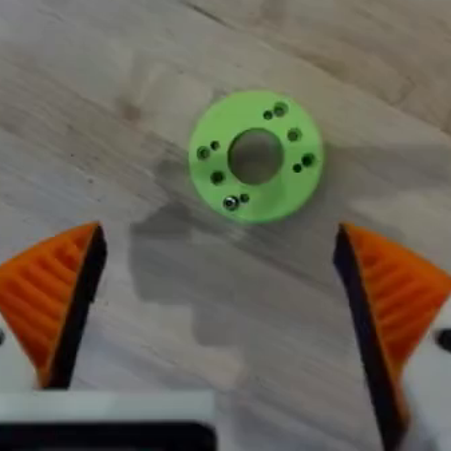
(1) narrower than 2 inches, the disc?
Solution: no
